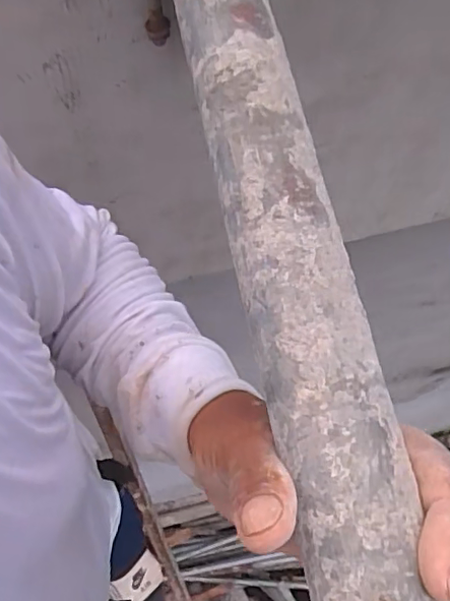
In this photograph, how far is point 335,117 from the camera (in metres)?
0.627

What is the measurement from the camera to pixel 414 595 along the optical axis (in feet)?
0.595

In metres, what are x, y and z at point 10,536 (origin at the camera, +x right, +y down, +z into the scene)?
(-0.101, 0.112, 0.260)

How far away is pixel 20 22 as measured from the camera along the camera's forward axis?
0.420 meters

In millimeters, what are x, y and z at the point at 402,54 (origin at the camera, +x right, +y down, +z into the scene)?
(161, -222, 552)

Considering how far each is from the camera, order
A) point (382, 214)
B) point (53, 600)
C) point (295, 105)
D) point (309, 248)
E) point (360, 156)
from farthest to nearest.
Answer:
point (382, 214), point (360, 156), point (53, 600), point (295, 105), point (309, 248)

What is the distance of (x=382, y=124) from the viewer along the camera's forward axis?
63.9cm

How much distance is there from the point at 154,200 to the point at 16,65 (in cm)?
20.3

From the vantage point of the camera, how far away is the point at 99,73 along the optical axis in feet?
1.559

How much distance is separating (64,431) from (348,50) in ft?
1.404

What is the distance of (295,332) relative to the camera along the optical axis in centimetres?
21.9

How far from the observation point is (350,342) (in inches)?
8.56

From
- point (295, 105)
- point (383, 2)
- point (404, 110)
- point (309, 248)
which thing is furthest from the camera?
point (404, 110)

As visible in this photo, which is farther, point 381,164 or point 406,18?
point 381,164

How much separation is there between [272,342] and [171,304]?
0.527 ft

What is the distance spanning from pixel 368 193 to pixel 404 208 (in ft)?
0.228

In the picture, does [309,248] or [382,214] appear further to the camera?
[382,214]

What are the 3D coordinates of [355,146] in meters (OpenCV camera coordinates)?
(0.146, -0.171, 0.674)

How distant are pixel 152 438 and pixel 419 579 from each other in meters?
0.188

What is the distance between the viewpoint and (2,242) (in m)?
0.263

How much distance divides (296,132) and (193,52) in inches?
2.86

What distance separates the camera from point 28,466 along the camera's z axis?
272 millimetres

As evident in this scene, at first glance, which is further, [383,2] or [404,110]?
[404,110]
